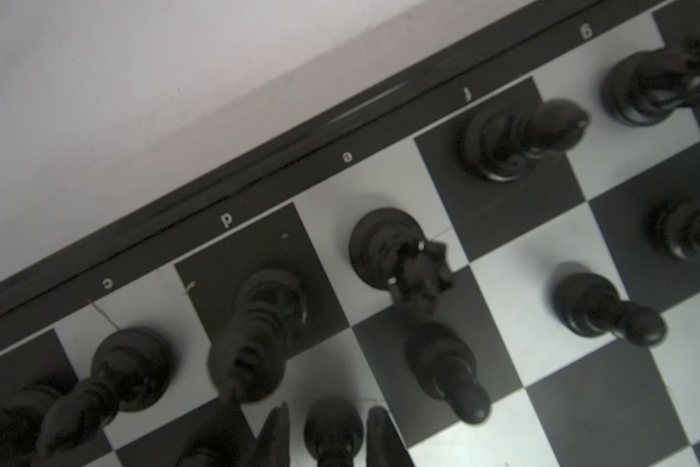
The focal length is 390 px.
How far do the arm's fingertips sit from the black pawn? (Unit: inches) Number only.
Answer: 0.1
